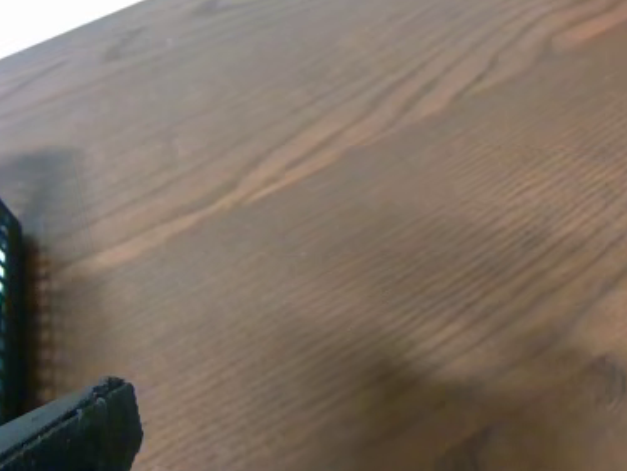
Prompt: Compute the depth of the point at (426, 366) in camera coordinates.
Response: About 228 millimetres.

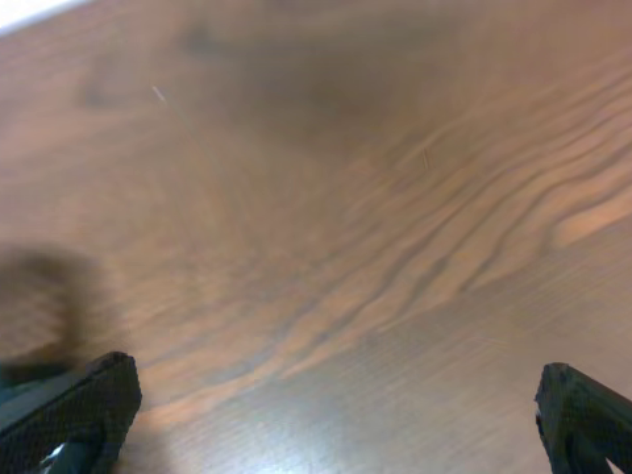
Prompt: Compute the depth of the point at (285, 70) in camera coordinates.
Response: About 342 millimetres.

